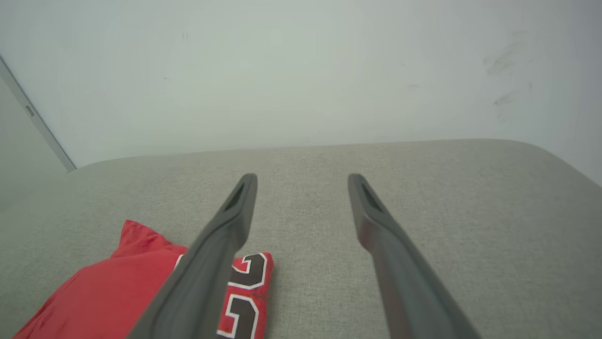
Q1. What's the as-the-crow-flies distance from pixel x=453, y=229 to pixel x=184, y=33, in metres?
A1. That's roughly 0.691 m.

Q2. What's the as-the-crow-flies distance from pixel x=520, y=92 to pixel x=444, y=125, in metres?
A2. That's roughly 0.169 m.

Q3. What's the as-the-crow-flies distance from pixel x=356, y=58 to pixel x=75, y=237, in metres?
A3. That's roughly 0.616 m.

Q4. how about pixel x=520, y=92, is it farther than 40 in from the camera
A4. no

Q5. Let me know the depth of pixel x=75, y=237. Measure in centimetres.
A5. Depth: 32.1 cm.

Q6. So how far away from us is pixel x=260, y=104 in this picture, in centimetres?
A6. Looks like 62.8 cm.

